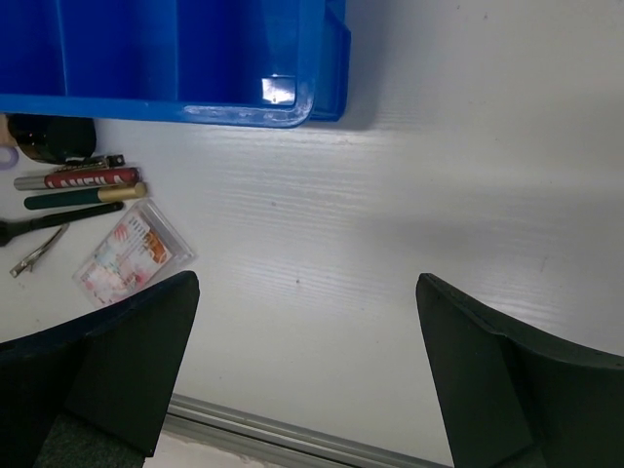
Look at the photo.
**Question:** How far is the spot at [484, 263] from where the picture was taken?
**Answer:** About 25.0cm from the camera.

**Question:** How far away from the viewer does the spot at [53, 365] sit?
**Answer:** 7.0cm from the camera.

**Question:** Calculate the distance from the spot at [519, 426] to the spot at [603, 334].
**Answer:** My estimate is 21.9cm.

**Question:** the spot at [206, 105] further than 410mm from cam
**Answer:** no

